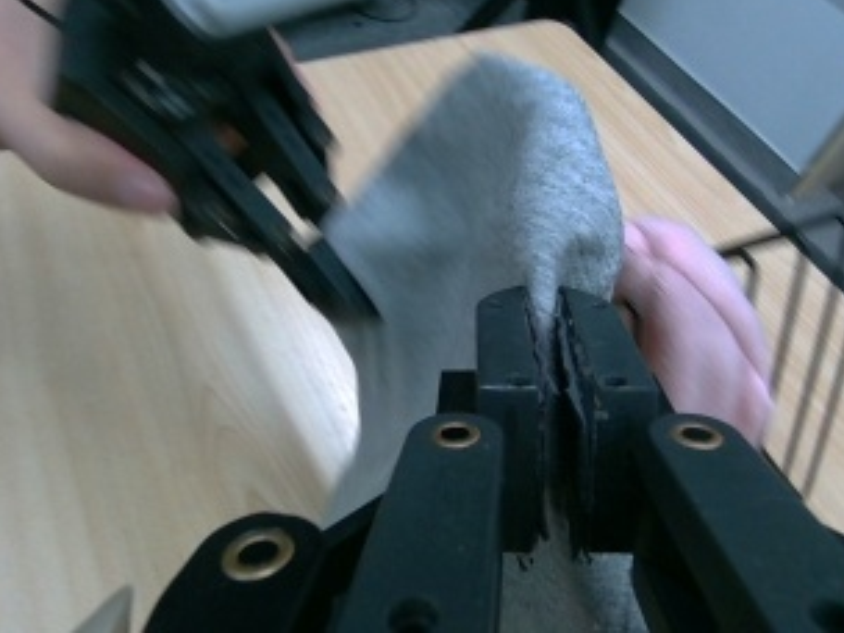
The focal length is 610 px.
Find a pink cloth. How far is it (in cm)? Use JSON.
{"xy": [698, 326], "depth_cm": 21.8}
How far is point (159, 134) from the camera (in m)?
0.188
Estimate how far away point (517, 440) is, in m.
0.078
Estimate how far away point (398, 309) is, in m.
0.207
